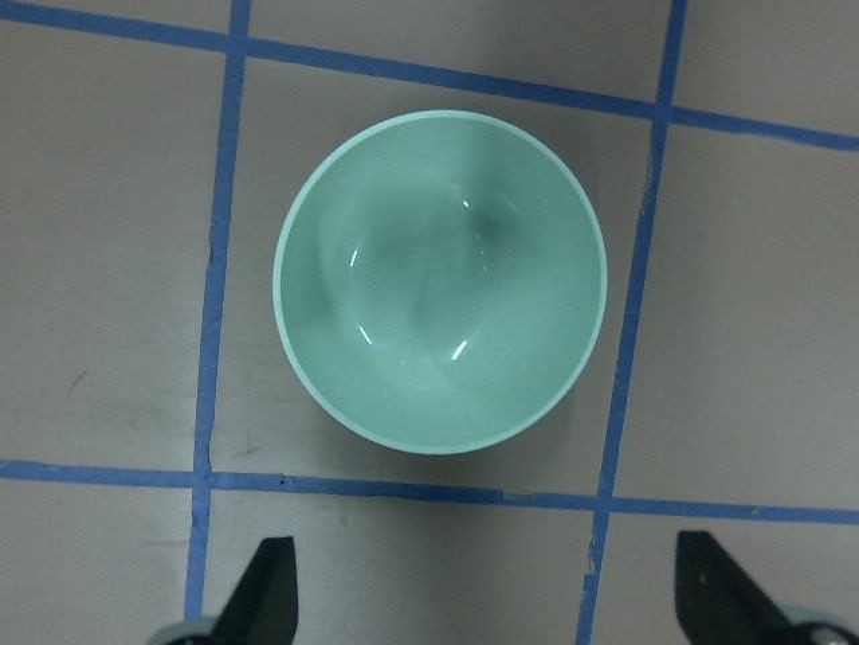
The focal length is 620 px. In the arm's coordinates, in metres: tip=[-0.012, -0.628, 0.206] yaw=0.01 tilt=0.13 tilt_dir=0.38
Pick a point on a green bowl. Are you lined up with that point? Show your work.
Green bowl: at (442, 276)
Going straight down, the gripper lands at: (426, 429)
Gap right in the image ~ 0.016 m
Gap up in the image ~ 0.073 m
Image right, in the arm's axes = (cos(yaw), sin(yaw)) = (cos(0.01), sin(0.01)) = (1.000, 0.010)
Image up, in the arm's axes = (-sin(yaw), cos(yaw)) = (-0.010, 1.000)
Move = gap right * image right + gap up * image up = 0.016 * (1.000, 0.010) + 0.073 * (-0.010, 1.000) = (0.015, 0.073) m
Goal = tip + move = (-0.012, -0.628) + (0.015, 0.073) = (0.003, -0.555) m
Length of the move = sqrt(0.015**2 + 0.073**2) = 0.075 m
Lined up (within 0.02 m)? 0.075 >= 0.02, so no
